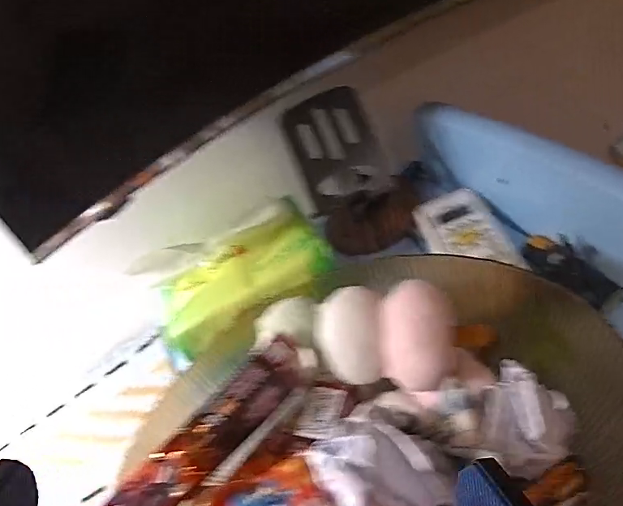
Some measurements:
which nearer pixel (340, 211) or pixel (501, 100) - Pixel (340, 211)
estimated 3D distance, pixel (397, 495) to pixel (501, 100) - 454 millimeters
d_depth(pixel (320, 221), pixel (596, 466)) - 256 millimeters
distance pixel (596, 466) to pixel (120, 160) - 306 millimeters
pixel (397, 495) depth estimate - 171 millimeters
